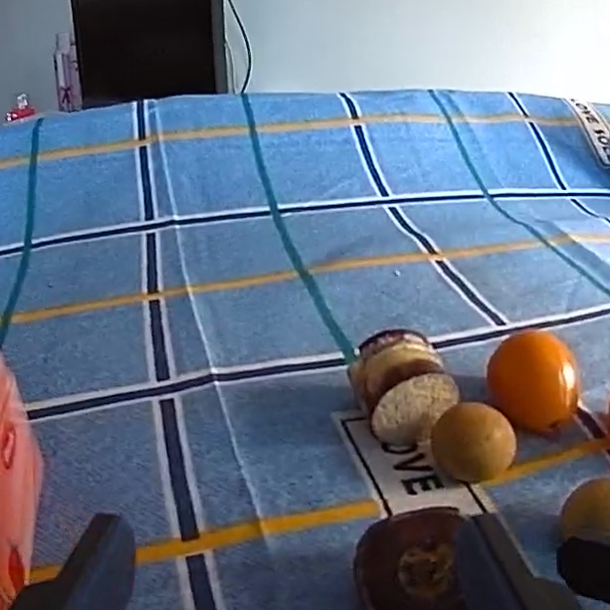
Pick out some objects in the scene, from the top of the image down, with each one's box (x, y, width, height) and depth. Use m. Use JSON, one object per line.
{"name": "orange fruit", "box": [487, 329, 92, 106], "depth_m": 0.205}
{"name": "reddish wrapped snack", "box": [348, 329, 112, 117], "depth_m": 0.195}

